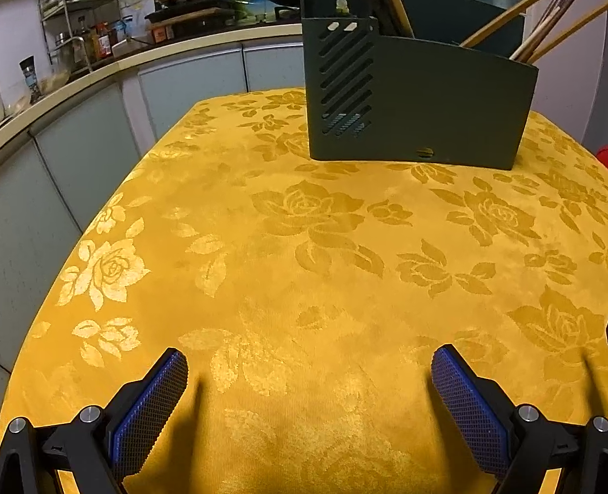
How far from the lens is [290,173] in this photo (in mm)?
250

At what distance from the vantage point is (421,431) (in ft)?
0.332

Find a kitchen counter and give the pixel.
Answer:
(16,125)

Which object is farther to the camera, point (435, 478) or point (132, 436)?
point (435, 478)

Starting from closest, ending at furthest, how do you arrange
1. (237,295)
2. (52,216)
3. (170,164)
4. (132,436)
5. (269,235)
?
(132,436)
(237,295)
(269,235)
(170,164)
(52,216)

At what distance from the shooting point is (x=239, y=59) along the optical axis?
78.8 cm

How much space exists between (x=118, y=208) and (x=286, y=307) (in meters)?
0.192

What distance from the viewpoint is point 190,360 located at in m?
0.132

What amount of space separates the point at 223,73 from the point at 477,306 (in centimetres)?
94.9

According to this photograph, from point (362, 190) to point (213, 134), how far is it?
208 mm

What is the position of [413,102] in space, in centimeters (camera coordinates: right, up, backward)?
(8.9, 12.0, -21.9)

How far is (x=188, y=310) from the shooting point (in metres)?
0.154

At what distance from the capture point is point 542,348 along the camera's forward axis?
0.119 m

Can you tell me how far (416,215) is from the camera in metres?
0.202

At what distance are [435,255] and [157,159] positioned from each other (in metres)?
0.292

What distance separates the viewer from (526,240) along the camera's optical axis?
179mm

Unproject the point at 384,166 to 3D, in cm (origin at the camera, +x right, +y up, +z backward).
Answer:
(6.9, 7.1, -25.3)

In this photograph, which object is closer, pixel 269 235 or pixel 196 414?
pixel 196 414

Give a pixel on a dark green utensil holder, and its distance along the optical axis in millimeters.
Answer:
[421,101], 217 millimeters

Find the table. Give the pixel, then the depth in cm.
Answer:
[312, 259], 17.7 cm
